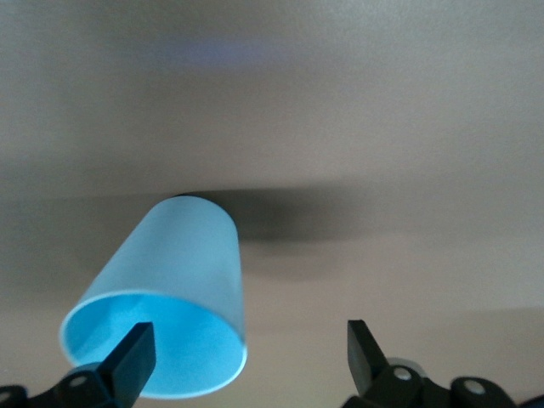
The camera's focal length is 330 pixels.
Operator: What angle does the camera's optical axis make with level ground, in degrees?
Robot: 57
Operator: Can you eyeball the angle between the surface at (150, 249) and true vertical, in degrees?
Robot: 6
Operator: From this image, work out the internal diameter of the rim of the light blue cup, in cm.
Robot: 7
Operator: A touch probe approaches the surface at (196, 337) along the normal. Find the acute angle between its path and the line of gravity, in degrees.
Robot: 79
